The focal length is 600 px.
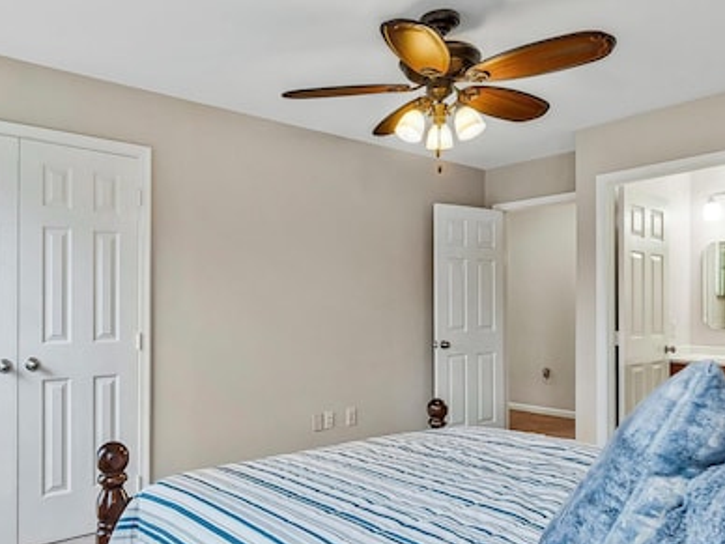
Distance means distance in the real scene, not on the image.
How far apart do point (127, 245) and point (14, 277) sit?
1.99 ft

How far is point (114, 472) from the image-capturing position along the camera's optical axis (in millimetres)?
1665

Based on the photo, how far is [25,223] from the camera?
2840mm

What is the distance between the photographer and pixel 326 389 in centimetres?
407

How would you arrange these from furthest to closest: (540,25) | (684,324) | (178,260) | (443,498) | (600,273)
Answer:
(684,324), (600,273), (178,260), (540,25), (443,498)

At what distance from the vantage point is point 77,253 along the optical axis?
301 cm

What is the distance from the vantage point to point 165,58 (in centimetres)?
298

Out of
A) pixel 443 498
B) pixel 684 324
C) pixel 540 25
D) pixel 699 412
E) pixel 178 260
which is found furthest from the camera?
pixel 684 324

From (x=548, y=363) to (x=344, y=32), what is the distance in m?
5.04

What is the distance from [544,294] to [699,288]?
5.89ft

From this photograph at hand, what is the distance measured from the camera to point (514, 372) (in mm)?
7064

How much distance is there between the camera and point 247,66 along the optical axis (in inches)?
122

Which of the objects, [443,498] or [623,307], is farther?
[623,307]

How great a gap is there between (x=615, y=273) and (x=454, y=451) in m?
2.52

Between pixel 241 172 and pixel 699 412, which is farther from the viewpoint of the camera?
pixel 241 172

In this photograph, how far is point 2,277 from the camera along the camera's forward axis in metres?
2.75

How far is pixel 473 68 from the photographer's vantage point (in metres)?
2.39

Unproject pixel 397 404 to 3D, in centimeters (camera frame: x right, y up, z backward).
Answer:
(25, -101, -450)

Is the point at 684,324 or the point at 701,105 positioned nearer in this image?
the point at 701,105

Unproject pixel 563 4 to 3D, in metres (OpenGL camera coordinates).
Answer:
(0.80, 1.07, -2.61)

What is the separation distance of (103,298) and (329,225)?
1.67 m

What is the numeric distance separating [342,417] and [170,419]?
4.24ft

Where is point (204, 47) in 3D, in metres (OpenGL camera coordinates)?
(-0.76, 1.05, -2.87)
